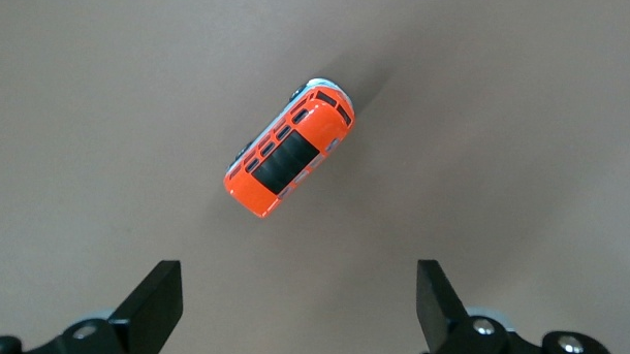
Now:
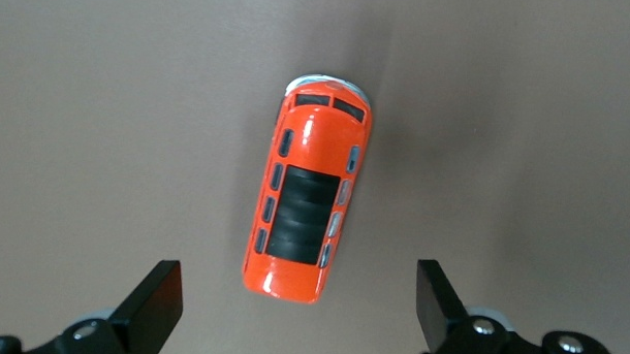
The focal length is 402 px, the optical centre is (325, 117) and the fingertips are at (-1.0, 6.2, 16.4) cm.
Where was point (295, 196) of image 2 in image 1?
[288, 149]
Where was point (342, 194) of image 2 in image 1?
[315, 162]
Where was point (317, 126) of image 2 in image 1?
[322, 116]
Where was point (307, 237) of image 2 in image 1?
[281, 176]
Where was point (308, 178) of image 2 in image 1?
[302, 143]
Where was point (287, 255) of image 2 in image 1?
[263, 181]
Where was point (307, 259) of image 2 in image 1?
[273, 189]
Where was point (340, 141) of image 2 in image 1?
[330, 131]
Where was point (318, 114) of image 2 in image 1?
[326, 109]
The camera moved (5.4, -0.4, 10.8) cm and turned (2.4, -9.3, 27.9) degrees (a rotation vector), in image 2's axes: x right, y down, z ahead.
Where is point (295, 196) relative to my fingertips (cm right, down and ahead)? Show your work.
Same point in image 1: (288, 149)
Lens distortion: small
Corrected for the turn = (288, 149) rotated by (-2.4, 9.3, -27.9) degrees = (374, 163)
Disparity in x = 374 − 295 = 79 px
Pixels from centre = 374 − 325 = 49 px
Depth = (focal length × move right − pixels from centre × move ahead) / disparity = (402 × 5.4 − 49 × 10.8) / 79 = (2170.8 − 529.2) / 79 = 1641.6 / 79 = 20.8 cm
Right of the camera = (x − centre x) × depth / focal length = (295 − 325) × 20.8 / 402 = -1.6 cm
Down from the camera = (y − centre y) × depth / focal length = (196 − 117) × 20.8 / 402 = 4.1 cm
Offset = (right, down, depth) − fingertips = (-1.6, 4.1, 20.8) − (-1.0, 6.2, 16.4) = (-0.6, -2.1, 4.4) cm
Between the fingers? no
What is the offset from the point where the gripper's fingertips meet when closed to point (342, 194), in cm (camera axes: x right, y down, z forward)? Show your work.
Same point in image 1: (315, 162)
Lens distortion: small
Corrected for the turn = (315, 162) rotated by (-2.4, 9.3, -27.9) degrees = (405, 163)
Disparity in x = 405 − 342 = 63 px
Pixels from centre = 405 − 325 = 80 px
Depth = (focal length × move right − pixels from centre × move ahead) / disparity = (402 × 5.4 − 80 × 10.8) / 63 = (2170.8 − 864) / 63 = 1306.8 / 63 = 20.7 cm
Right of the camera = (x − centre x) × depth / focal length = (342 − 325) × 20.7 / 402 = 0.9 cm
Down from the camera = (y − centre y) × depth / focal length = (194 − 117) × 20.7 / 402 = 4.0 cm
Offset = (right, down, depth) − fingertips = (0.9, 4.0, 20.7) − (-1.0, 6.2, 16.4) = (1.9, -2.2, 4.3) cm
Between the fingers? no
